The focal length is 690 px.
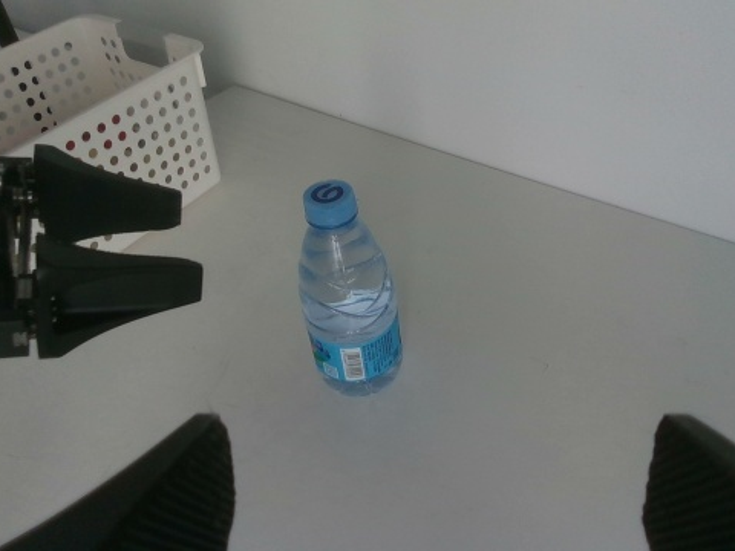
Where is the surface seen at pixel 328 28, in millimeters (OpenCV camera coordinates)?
(-41, -262, 738)

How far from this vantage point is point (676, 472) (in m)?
0.10

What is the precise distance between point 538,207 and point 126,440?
16.31 inches

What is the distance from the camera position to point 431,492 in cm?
44.1

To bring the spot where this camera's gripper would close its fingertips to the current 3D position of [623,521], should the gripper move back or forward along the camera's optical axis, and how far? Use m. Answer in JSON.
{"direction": "forward", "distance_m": 0.295}

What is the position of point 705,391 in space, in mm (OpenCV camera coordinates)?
(238, 81, 480)

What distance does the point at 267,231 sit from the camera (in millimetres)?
670

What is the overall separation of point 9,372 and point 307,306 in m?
0.27

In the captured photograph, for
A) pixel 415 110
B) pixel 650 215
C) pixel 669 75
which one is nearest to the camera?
pixel 669 75

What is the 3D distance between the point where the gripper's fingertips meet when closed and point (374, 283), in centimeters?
32.2

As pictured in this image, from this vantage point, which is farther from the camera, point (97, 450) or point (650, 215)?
point (650, 215)

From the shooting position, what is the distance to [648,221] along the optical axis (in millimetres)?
629

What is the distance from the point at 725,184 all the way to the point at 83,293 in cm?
50.5

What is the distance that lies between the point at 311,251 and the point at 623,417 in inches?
9.55

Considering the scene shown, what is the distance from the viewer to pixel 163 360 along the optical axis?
1.807 ft

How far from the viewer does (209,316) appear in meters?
0.59

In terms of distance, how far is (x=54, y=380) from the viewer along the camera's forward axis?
543 millimetres

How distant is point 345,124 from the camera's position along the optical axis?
816 mm

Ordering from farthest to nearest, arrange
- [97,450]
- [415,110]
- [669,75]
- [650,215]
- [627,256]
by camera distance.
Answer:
[415,110], [650,215], [627,256], [669,75], [97,450]

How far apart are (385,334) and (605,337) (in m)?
0.18

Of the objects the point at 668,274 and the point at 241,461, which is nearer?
the point at 241,461

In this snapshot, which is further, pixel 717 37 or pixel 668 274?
pixel 668 274

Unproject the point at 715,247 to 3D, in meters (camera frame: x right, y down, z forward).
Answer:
(0.303, -0.025, 0.593)

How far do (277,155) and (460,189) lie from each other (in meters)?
0.21

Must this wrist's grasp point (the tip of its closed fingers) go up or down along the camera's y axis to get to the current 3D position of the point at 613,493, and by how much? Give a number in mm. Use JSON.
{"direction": "down", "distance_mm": 104}

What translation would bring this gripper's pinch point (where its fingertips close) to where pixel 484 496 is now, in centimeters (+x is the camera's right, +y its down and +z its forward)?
(6.2, 10.7, 31.6)

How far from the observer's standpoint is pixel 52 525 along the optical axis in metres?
0.08
